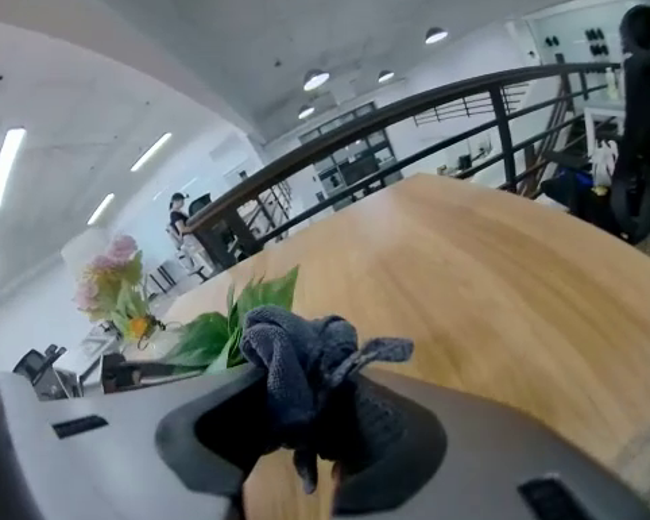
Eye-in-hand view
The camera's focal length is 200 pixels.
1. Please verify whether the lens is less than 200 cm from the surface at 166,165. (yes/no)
No
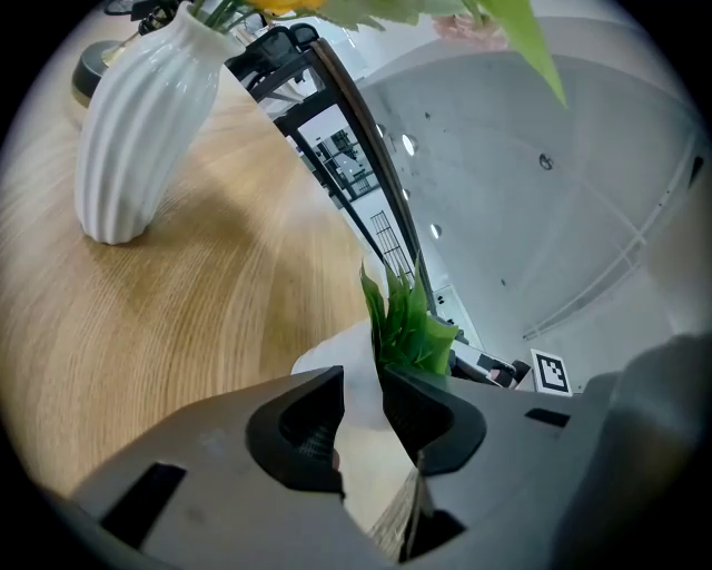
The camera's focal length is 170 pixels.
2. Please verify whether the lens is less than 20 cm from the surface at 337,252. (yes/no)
No
